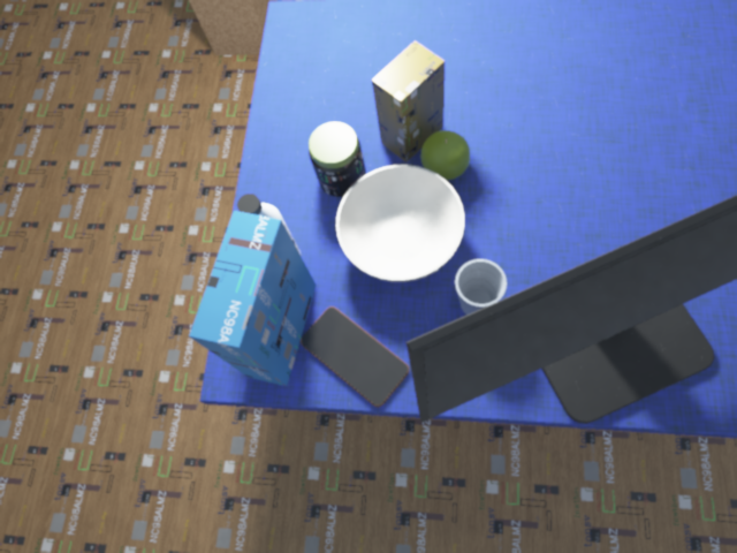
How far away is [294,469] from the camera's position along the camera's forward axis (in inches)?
63.44

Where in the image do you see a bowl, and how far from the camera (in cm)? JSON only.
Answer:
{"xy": [400, 222], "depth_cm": 93.3}

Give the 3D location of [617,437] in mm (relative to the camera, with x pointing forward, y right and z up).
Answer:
(1555, 649, -418)

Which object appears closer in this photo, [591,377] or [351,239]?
[591,377]

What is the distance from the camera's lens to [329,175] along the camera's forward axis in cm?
89.7

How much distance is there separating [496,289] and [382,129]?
12.44 inches

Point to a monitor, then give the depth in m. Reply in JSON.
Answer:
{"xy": [586, 320], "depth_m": 0.573}

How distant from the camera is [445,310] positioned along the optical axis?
0.879 metres

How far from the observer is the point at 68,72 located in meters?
2.204

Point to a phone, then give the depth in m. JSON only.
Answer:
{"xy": [355, 356], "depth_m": 0.859}

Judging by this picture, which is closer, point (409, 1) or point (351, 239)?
point (351, 239)

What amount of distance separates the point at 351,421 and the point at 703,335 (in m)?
1.017

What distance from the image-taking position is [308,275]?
2.823ft

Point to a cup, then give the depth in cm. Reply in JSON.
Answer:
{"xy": [479, 285], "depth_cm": 86.9}

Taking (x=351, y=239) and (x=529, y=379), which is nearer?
(x=529, y=379)

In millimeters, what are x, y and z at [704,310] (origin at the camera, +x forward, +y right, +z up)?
(839, 472, -48)

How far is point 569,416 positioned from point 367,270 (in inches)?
13.48

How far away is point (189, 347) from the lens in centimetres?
176.8

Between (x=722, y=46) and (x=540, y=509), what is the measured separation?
111.4 centimetres

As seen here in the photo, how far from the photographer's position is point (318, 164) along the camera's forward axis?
0.886 m

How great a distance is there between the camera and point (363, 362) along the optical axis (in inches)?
33.67
